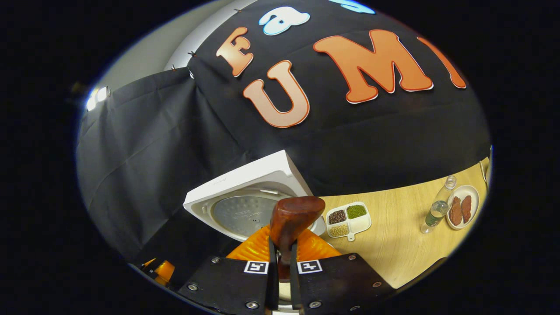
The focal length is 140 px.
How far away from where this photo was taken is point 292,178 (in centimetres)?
15.8

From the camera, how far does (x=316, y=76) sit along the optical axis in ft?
1.38

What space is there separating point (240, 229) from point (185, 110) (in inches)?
33.89

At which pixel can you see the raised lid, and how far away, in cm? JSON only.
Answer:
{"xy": [245, 205], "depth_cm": 20.9}

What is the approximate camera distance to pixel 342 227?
16.18 inches

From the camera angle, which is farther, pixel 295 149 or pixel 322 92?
pixel 295 149

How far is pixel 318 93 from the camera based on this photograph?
0.46 meters

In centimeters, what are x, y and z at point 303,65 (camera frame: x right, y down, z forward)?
(8.5, -40.9, 41.3)

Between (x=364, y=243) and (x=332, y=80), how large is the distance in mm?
627

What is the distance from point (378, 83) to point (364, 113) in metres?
0.14

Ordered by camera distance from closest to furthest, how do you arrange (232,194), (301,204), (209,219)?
(301,204) → (232,194) → (209,219)

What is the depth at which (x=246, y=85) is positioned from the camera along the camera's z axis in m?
0.60

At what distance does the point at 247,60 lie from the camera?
1.629 ft

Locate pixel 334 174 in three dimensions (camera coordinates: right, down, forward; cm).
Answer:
(26.2, 7.9, 65.0)

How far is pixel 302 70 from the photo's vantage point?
0.43 metres

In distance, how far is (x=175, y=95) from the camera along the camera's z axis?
647 millimetres

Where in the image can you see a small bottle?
(435, 208)

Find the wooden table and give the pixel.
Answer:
(402, 236)

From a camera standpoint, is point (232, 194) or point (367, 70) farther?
point (367, 70)

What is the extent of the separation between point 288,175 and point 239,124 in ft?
2.38
